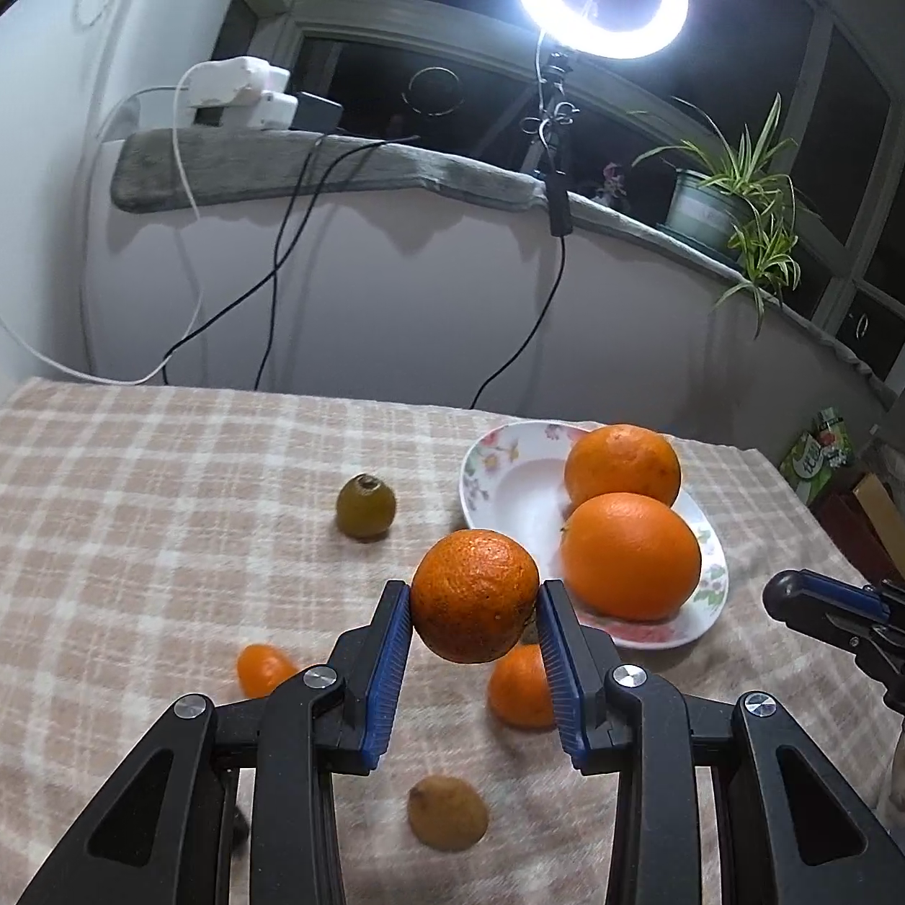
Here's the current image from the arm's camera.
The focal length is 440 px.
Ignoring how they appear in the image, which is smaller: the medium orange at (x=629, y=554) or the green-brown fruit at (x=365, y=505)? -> the green-brown fruit
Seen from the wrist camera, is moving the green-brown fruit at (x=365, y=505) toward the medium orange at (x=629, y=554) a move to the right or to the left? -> right
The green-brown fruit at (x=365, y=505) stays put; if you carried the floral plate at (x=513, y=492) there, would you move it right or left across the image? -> left
